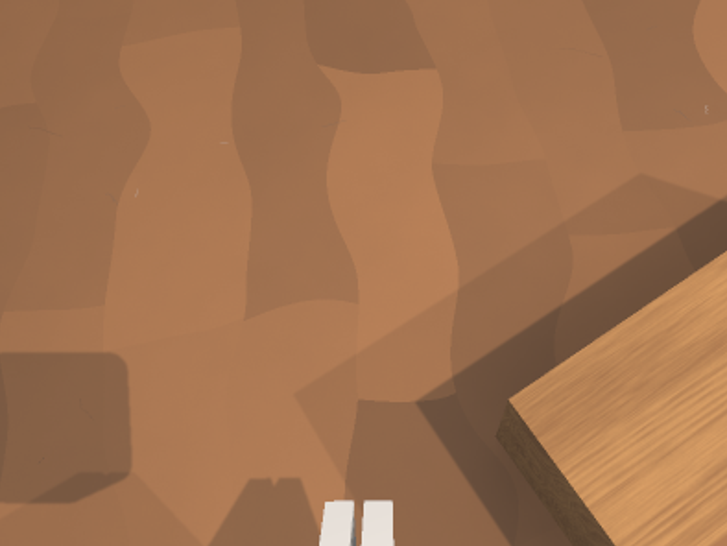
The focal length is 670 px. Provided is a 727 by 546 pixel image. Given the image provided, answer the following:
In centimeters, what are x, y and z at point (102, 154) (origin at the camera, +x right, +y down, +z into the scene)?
(-10.2, -4.7, 26.7)

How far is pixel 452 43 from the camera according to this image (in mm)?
270

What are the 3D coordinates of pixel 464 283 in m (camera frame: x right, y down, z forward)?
(0.035, 0.003, 0.227)

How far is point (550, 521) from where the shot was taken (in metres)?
0.193

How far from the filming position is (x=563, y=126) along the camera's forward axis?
0.812 ft

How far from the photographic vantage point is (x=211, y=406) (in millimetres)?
220

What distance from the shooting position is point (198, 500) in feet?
0.683

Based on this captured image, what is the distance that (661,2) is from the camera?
0.266 metres

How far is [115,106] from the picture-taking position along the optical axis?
0.907 feet

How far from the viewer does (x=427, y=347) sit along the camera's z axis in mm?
219

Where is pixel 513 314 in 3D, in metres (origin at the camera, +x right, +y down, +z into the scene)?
(0.050, 0.014, 0.220)

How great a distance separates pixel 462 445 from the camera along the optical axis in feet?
0.672
